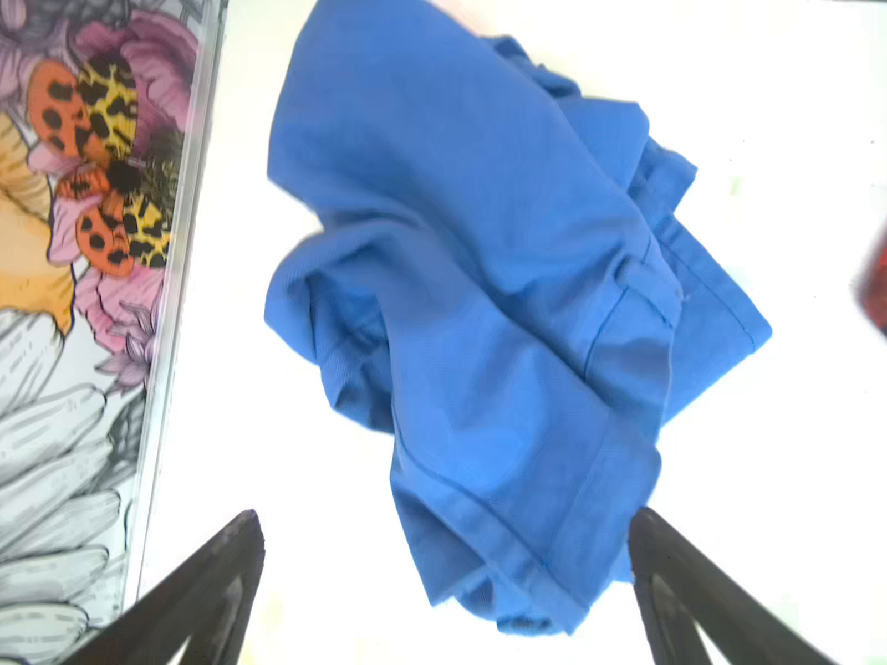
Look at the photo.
Pointing the fingers straight at the blue fabric at (476,289) calls for a shift of 16 mm to the right and 19 mm up.
The fingertips would draw level with the blue fabric at (476,289) after a forward move of 108 mm.
